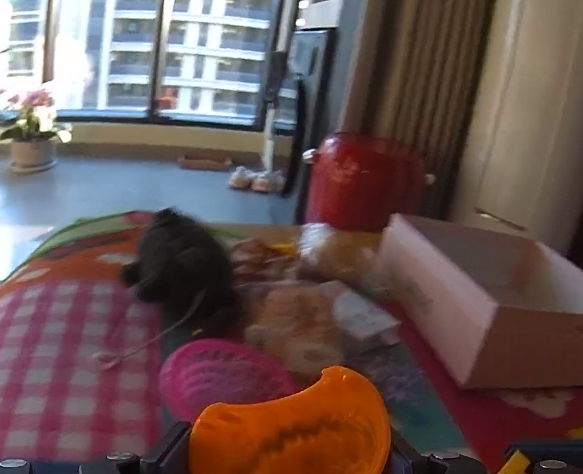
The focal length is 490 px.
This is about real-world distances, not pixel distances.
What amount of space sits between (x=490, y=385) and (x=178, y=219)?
0.864 feet

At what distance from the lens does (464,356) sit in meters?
0.333

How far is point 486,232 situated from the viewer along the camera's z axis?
0.506 metres

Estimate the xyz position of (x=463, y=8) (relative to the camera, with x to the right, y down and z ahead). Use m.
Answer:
(0.430, -0.593, 1.106)

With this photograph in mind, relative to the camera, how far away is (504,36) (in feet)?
3.340

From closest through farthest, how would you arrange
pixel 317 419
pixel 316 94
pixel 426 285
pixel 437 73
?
pixel 317 419, pixel 426 285, pixel 437 73, pixel 316 94

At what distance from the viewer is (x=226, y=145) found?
287.1 cm

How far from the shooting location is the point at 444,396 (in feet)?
1.080

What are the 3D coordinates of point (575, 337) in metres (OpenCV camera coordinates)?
(0.221, 0.070, 0.332)

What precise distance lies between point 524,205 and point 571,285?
0.642 metres

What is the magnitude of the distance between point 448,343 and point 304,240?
17.9 cm

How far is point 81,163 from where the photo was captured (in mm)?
2524

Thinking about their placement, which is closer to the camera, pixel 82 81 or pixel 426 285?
pixel 426 285

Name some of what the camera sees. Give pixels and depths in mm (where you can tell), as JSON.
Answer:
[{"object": "orange plastic mould", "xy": [289, 452], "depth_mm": 114}, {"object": "open pink cardboard box", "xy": [508, 301]}, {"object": "colourful play mat", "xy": [49, 354], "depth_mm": 298}, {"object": "red bin", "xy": [364, 184], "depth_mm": 1060}]

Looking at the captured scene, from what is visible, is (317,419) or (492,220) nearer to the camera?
(317,419)

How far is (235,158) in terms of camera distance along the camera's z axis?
9.314 feet

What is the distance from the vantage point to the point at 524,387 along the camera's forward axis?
0.343m
